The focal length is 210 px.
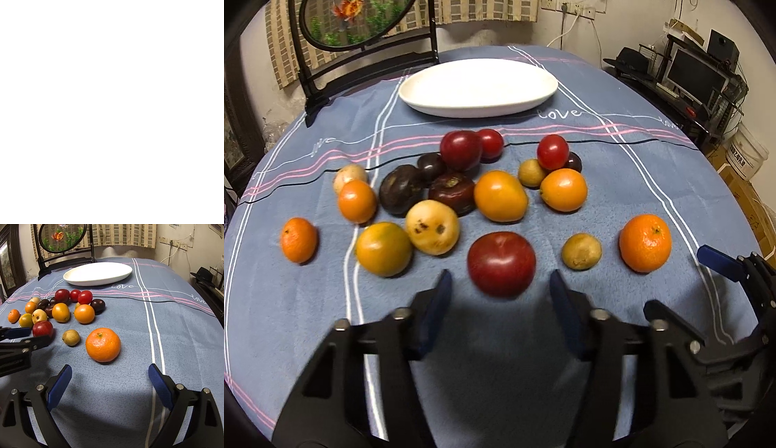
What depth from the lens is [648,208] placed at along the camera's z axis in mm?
177

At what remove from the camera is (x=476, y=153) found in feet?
0.58

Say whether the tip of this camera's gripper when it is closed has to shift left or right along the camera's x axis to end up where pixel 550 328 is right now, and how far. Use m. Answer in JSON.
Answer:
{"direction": "right", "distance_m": 0.033}

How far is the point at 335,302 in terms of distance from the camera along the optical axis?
0.397 feet

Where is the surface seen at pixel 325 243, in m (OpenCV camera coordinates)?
(-0.166, 0.023, 0.150)

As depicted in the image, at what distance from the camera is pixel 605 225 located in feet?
0.55

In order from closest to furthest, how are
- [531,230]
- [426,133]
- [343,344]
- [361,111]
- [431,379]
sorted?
1. [343,344]
2. [431,379]
3. [531,230]
4. [426,133]
5. [361,111]

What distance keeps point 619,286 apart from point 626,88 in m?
0.47

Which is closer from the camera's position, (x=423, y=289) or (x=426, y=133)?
(x=423, y=289)

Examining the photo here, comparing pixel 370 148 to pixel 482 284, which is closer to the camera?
pixel 482 284

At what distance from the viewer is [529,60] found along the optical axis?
1.299 feet

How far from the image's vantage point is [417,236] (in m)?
0.13

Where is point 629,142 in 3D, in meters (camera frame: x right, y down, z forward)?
(0.174, -0.101, 0.232)

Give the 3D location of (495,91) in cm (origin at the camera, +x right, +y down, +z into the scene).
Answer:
(-0.7, -20.9, 30.4)

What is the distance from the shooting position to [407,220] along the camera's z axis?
0.13m

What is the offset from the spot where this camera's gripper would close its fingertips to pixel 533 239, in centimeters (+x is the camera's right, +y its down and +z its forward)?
(2.6, -1.9, 2.8)

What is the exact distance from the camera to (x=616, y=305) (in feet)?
0.42

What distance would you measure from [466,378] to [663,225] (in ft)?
0.57

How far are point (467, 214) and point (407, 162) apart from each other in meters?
0.10

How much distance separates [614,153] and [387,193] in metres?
0.24

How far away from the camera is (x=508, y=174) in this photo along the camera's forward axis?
155mm

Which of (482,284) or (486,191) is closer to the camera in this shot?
(482,284)

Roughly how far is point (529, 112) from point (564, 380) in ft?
0.97

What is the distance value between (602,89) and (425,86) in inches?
13.32

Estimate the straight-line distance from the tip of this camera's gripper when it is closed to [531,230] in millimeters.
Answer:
49

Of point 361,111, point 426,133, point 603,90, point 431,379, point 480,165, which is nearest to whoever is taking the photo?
point 431,379

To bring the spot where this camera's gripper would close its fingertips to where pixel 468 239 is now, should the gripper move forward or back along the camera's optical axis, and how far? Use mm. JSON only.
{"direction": "forward", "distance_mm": 28}
